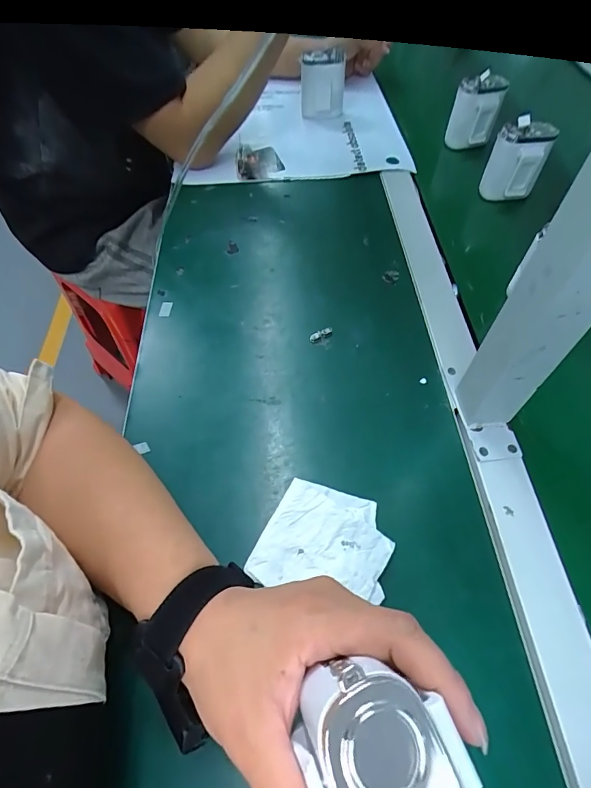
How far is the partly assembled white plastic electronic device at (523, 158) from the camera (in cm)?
51.4
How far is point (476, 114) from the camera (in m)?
0.554
